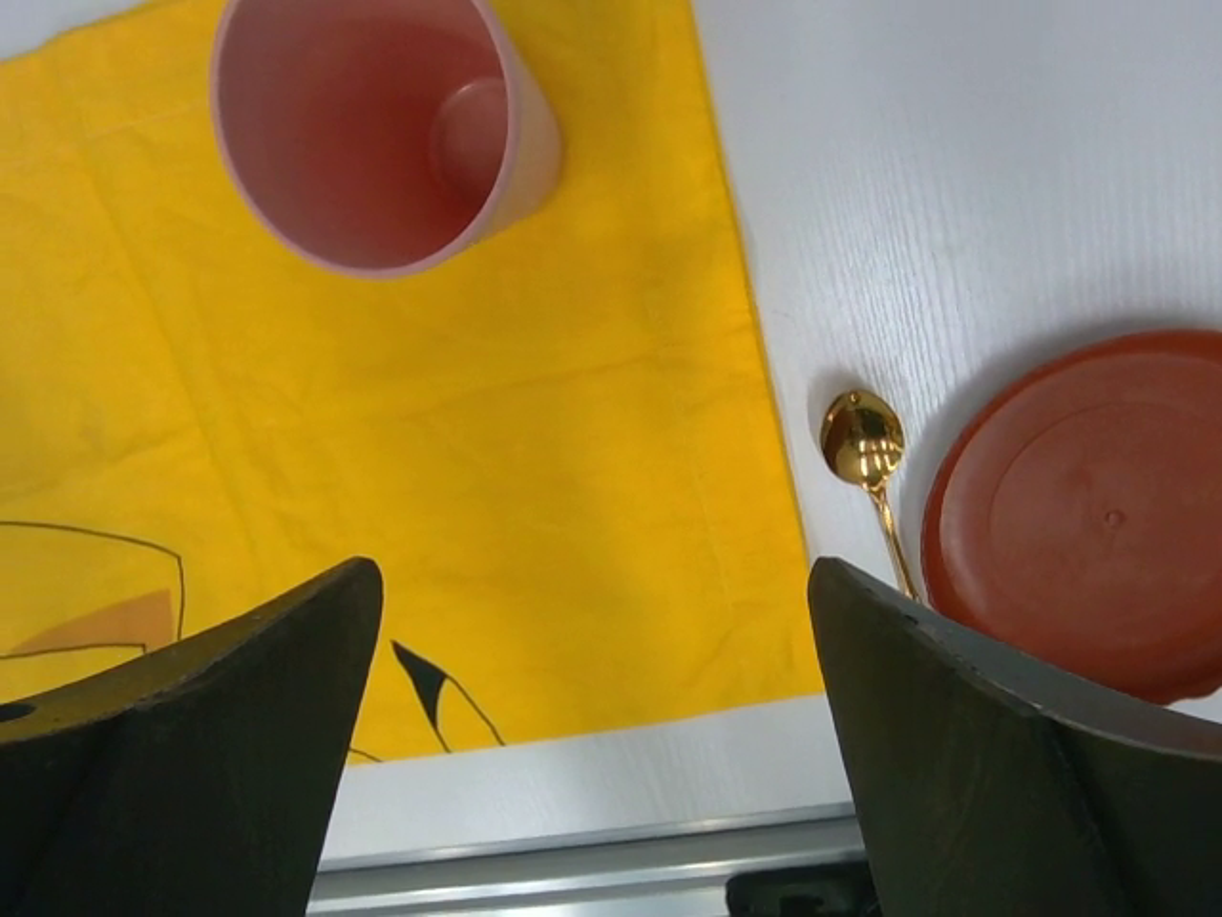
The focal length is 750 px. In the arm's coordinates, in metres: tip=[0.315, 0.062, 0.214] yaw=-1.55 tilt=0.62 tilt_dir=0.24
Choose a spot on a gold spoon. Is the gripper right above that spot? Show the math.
Gold spoon: pixel (863, 434)
Where the gripper would land: (664, 393)
Error right in the picture ~ 0.085 m
Error up in the picture ~ -0.011 m
Picture right, in the arm's axes = (cos(yaw), sin(yaw)) = (cos(-1.55), sin(-1.55)) = (0.021, -1.000)
Picture up, in the arm's axes = (-sin(yaw), cos(yaw)) = (1.000, 0.021)
Move = error right * picture right + error up * picture up = 0.085 * (0.021, -1.000) + (-0.011) * (1.000, 0.021) = (-0.009, -0.085) m
Target = tip + move = (0.315, 0.062) + (-0.009, -0.085) = (0.306, -0.023) m
Distance to move = sqrt((-0.009)**2 + (-0.085)**2) = 0.085 m
Lined up (within 0.02 m)? 0.085 >= 0.02, so no
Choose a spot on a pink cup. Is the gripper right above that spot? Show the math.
Pink cup: pixel (388, 134)
Where the gripper would land: (664, 393)
Error right in the picture ~ -0.105 m
Error up in the picture ~ 0.103 m
Picture right, in the arm's axes = (cos(yaw), sin(yaw)) = (cos(-1.55), sin(-1.55)) = (0.021, -1.000)
Picture up, in the arm's axes = (-sin(yaw), cos(yaw)) = (1.000, 0.021)
Move = error right * picture right + error up * picture up = -0.105 * (0.021, -1.000) + 0.103 * (1.000, 0.021) = (0.101, 0.107) m
Target = tip + move = (0.315, 0.062) + (0.101, 0.107) = (0.416, 0.169) m
Distance to move = sqrt(0.101**2 + 0.107**2) = 0.147 m
Lined up (within 0.02 m)? 0.147 >= 0.02, so no
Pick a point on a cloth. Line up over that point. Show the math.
Cloth: pixel (531, 425)
Where the gripper would land: (664, 393)
Error right in the picture ~ -0.061 m
Error up in the picture ~ -0.018 m
Picture right, in the arm's axes = (cos(yaw), sin(yaw)) = (cos(-1.55), sin(-1.55)) = (0.021, -1.000)
Picture up, in the arm's axes = (-sin(yaw), cos(yaw)) = (1.000, 0.021)
Move = error right * picture right + error up * picture up = -0.061 * (0.021, -1.000) + (-0.018) * (1.000, 0.021) = (-0.019, 0.061) m
Target = tip + move = (0.315, 0.062) + (-0.019, 0.061) = (0.296, 0.123) m
Distance to move = sqrt((-0.019)**2 + 0.061**2) = 0.064 m
Lined up before the move (within 0.02 m)? 0.064 >= 0.02, so no
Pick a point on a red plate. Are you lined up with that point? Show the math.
Red plate: pixel (1072, 539)
Where the gripper would land: (664, 393)
Error right in the picture ~ 0.185 m
Error up in the picture ~ -0.059 m
Picture right, in the arm's axes = (cos(yaw), sin(yaw)) = (cos(-1.55), sin(-1.55)) = (0.021, -1.000)
Picture up, in the arm's axes = (-sin(yaw), cos(yaw)) = (1.000, 0.021)
Move = error right * picture right + error up * picture up = 0.185 * (0.021, -1.000) + (-0.059) * (1.000, 0.021) = (-0.055, -0.186) m
Target = tip + move = (0.315, 0.062) + (-0.055, -0.186) = (0.260, -0.124) m
Distance to move = sqrt((-0.055)**2 + (-0.186)**2) = 0.194 m
Lined up (within 0.02 m)? 0.194 >= 0.02, so no
